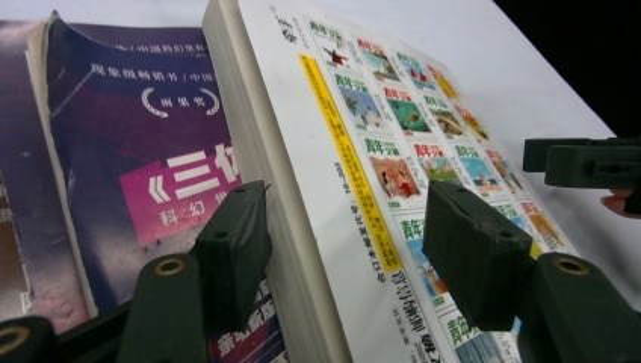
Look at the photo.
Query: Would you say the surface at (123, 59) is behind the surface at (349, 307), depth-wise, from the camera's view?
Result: yes
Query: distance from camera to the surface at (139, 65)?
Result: 12.9 centimeters
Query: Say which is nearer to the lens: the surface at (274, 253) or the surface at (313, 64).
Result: the surface at (274, 253)
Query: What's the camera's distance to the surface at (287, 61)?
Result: 13.4 centimeters
